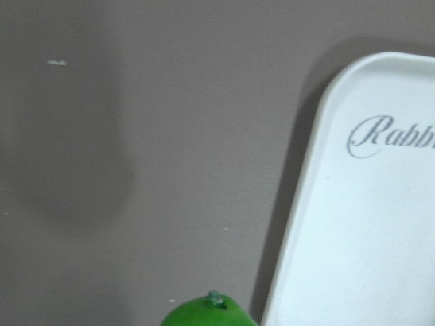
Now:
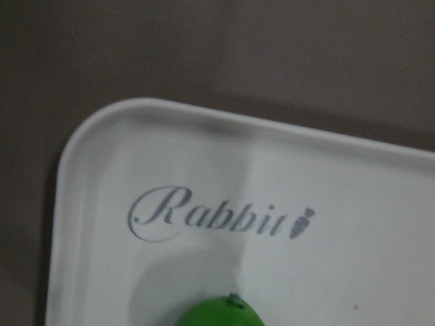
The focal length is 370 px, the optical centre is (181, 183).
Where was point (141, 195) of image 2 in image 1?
[359, 124]
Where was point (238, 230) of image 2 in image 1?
[419, 146]
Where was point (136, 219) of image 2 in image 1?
[353, 142]
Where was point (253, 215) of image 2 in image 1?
[432, 133]
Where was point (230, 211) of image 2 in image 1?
[417, 131]
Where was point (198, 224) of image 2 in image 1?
[393, 143]
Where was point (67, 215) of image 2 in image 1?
[312, 141]
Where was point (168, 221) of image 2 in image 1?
[374, 142]
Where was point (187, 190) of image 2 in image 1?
[391, 118]
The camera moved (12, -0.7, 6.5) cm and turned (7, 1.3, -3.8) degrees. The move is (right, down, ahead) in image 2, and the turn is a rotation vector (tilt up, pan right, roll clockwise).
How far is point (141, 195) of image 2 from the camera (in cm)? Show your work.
Same point in image 1: (359, 124)
Lens distortion: small
Without the rotation = (359, 124) rotated by (-7, -1.3, 3.8) degrees = (349, 181)
Disparity in x = 349 - 141 = 208 px
Pixels from centre = 349 - 181 = 168 px
Depth = (focal length * move right - pixels from centre * move ahead) / disparity = (370 * 12 - 168 * 6.5) / 208 = (4440 - 1092) / 208 = 3348 / 208 = 16.1 cm
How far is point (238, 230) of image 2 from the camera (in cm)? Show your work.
Same point in image 1: (419, 146)
Lens distortion: small
Without the rotation = (419, 146) rotated by (-7, -1.3, 3.8) degrees = (407, 207)
Disparity in x = 407 - 238 = 169 px
Pixels from centre = 407 - 181 = 226 px
Depth = (focal length * move right - pixels from centre * move ahead) / disparity = (370 * 12 - 226 * 6.5) / 169 = (4440 - 1469) / 169 = 2971 / 169 = 17.6 cm
